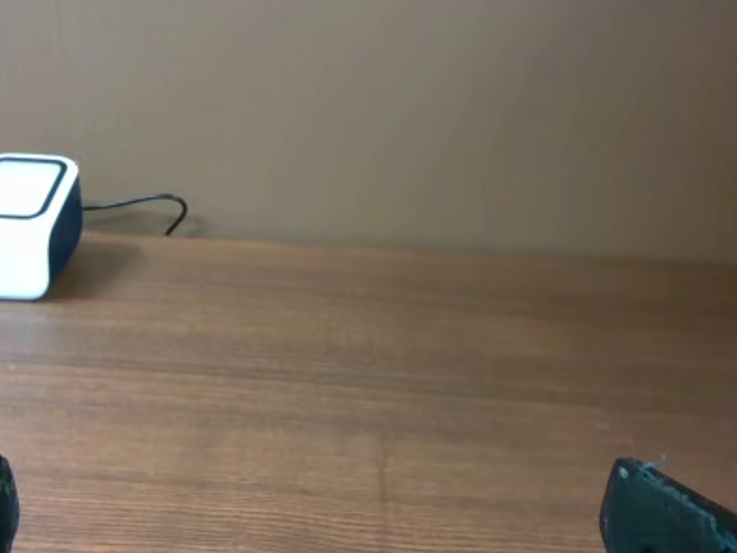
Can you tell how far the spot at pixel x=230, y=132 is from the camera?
Around 57.6 centimeters
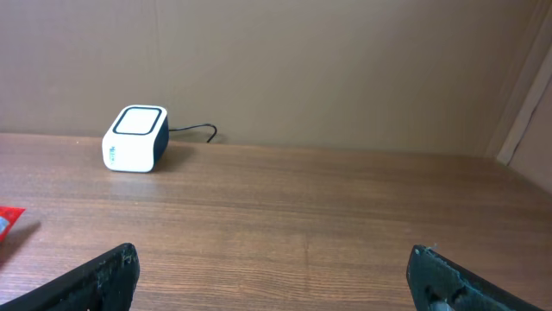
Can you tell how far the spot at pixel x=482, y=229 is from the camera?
Around 40.9 centimeters
